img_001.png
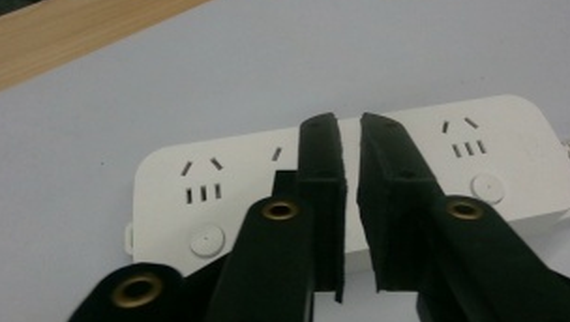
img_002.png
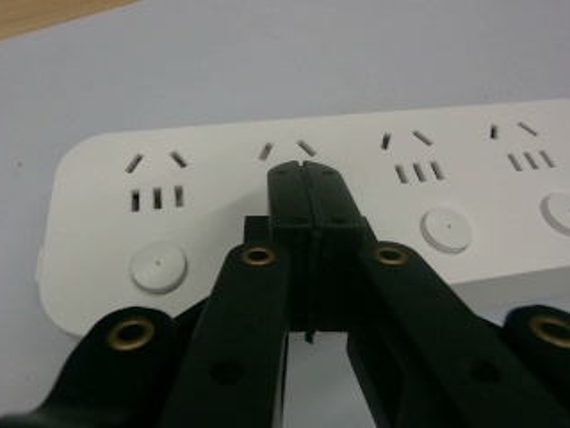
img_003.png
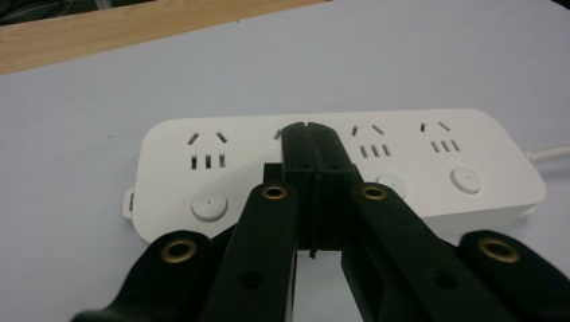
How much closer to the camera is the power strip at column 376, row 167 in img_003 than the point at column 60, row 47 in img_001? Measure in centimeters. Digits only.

15

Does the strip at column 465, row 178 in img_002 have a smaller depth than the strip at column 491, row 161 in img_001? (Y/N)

Y

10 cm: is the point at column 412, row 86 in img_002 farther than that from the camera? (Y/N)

Y

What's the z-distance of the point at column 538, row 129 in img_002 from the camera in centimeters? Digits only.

15

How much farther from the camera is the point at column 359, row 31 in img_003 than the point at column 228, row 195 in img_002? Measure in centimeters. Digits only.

16

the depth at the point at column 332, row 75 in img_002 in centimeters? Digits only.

20

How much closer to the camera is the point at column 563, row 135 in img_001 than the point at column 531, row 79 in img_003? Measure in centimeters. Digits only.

4

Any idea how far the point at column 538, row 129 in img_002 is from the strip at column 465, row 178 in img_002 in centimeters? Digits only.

4

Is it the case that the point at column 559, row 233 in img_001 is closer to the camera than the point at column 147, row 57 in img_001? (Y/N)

Y

